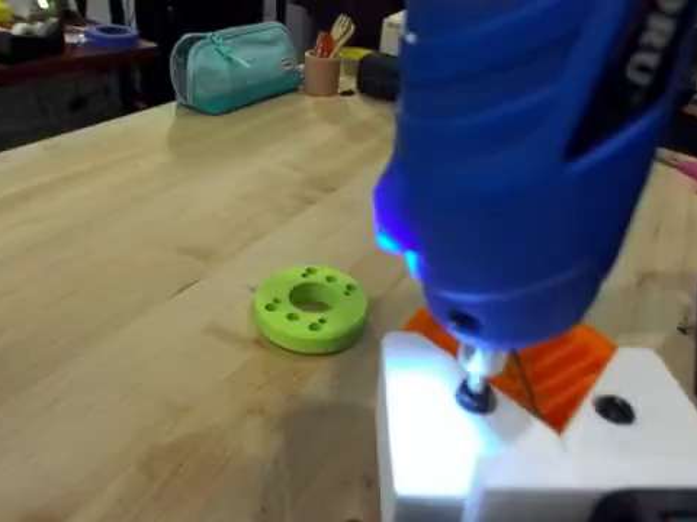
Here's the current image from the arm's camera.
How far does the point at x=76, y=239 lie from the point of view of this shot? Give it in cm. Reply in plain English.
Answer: 47 cm from the camera.
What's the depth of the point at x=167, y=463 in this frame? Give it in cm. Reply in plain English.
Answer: Roughly 30 cm from the viewpoint.
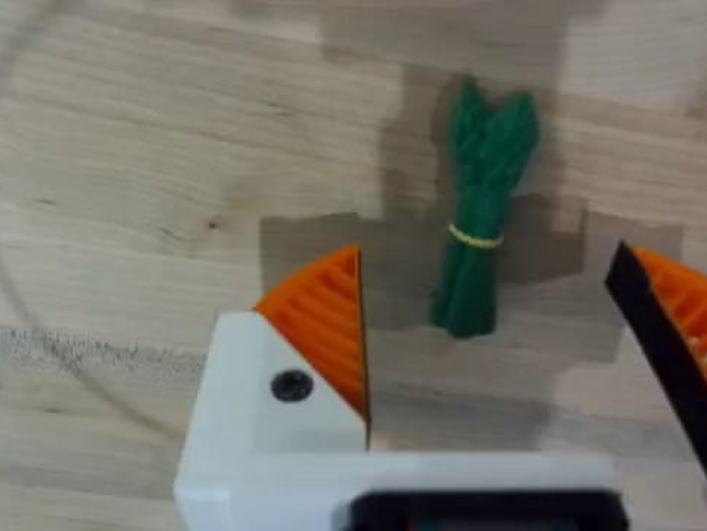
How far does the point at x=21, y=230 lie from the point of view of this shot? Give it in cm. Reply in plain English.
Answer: 17 cm from the camera.
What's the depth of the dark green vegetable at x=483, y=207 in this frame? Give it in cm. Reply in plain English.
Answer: Roughly 15 cm from the viewpoint.
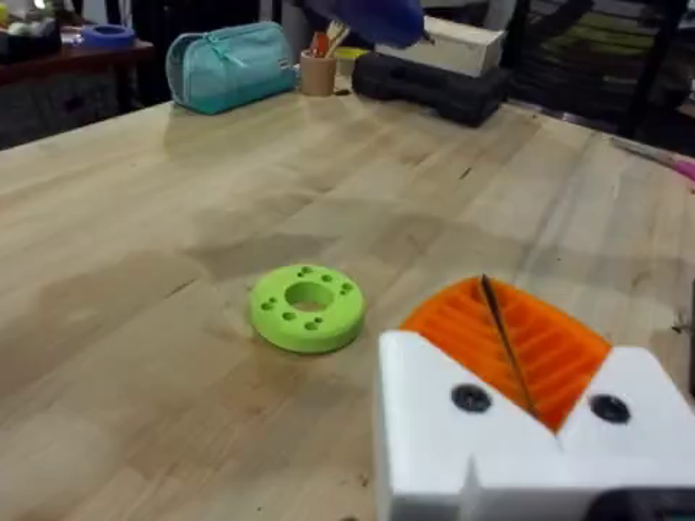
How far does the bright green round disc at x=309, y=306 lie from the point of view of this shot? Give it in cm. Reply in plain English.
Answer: 42 cm from the camera.
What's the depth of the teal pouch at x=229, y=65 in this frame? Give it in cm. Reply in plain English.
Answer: Roughly 73 cm from the viewpoint.
